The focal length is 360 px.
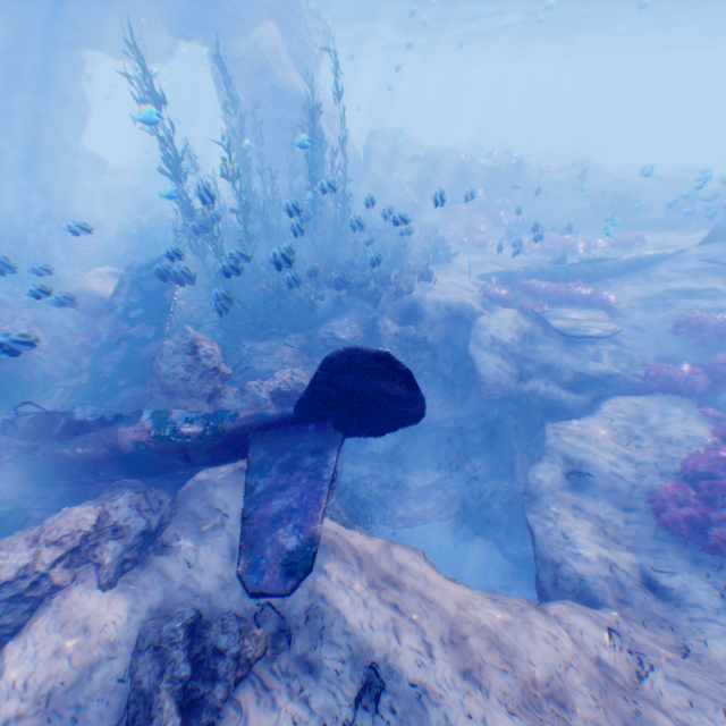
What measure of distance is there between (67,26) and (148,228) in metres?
10.7

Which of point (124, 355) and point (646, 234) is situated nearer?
point (124, 355)

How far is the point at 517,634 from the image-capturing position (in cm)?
484

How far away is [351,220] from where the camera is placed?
11586mm

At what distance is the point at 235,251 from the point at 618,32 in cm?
4787

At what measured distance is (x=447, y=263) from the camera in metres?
18.9

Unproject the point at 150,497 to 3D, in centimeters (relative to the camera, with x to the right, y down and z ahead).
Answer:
(-377, 238, 643)

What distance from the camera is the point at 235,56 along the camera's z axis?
20.0m

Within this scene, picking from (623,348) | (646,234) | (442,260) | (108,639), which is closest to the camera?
(108,639)

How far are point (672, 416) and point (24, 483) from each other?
49.5 ft

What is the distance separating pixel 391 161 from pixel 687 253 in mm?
18292

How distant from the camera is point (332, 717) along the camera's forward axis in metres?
4.18

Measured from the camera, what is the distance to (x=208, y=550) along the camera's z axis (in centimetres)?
579

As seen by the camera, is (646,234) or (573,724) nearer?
(573,724)

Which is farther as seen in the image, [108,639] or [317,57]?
[317,57]

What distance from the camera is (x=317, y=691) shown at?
432cm

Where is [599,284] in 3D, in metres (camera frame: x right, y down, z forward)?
(9.82, -3.27, 15.07)

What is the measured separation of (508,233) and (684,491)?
18600 millimetres

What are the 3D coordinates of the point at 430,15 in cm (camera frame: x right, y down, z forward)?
(522, -2688, 2806)

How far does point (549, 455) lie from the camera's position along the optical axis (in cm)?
888

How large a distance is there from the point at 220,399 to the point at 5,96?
28.8 metres

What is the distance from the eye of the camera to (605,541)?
24.0 ft

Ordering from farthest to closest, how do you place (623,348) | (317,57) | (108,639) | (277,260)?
(317,57), (623,348), (277,260), (108,639)
